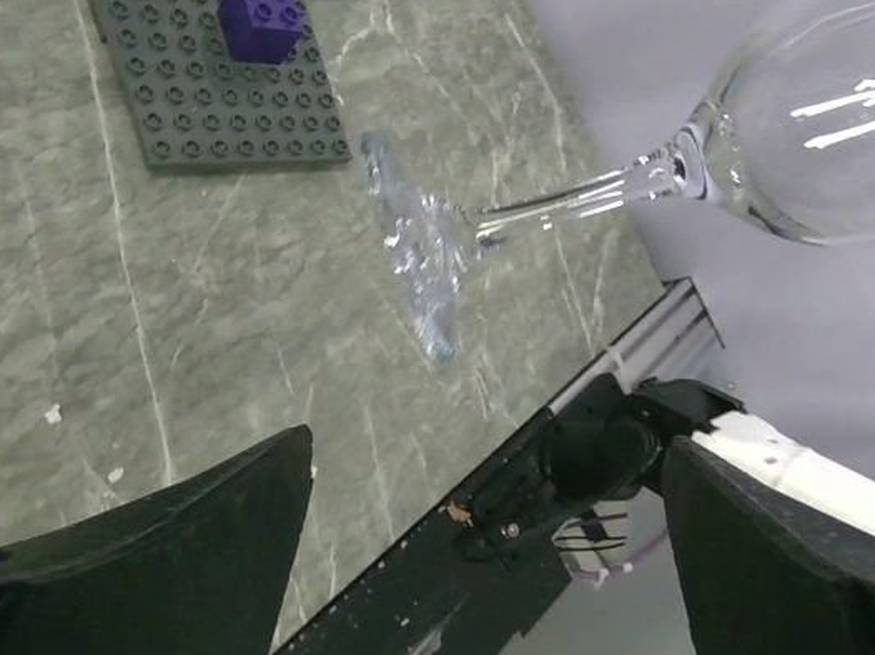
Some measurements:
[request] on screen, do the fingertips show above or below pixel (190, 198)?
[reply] below
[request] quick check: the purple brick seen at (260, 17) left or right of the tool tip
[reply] left
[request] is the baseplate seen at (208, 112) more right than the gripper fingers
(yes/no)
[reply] no
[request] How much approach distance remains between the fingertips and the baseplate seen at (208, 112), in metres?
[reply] 0.274 m
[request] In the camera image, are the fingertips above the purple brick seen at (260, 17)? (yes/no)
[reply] no
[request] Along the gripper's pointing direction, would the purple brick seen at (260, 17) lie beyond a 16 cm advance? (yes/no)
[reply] yes
